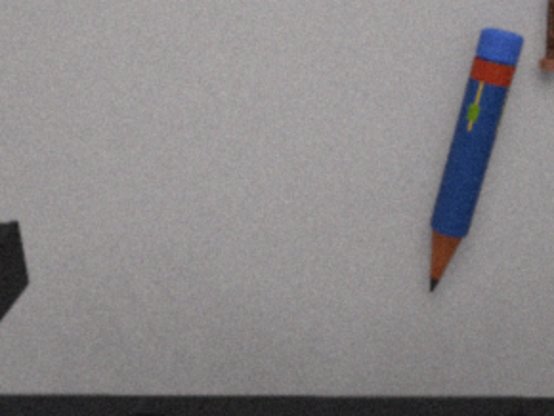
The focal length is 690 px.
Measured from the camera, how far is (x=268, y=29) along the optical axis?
203 mm

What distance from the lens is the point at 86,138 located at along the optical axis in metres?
0.212

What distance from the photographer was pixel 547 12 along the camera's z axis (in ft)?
0.680

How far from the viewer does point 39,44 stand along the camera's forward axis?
0.655 feet

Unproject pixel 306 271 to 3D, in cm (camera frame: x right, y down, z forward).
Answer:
(1.0, 2.2, 23.8)

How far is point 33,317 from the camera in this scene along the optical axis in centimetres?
23.6

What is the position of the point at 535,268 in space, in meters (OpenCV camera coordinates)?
(0.094, 0.022, 0.247)

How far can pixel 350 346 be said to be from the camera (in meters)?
0.253

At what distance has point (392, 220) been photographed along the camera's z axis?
23.3cm

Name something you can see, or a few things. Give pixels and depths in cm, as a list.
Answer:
- marker (472, 144): 21.0 cm
- bolt (553, 27): 20.4 cm

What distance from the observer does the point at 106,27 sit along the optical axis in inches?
7.83
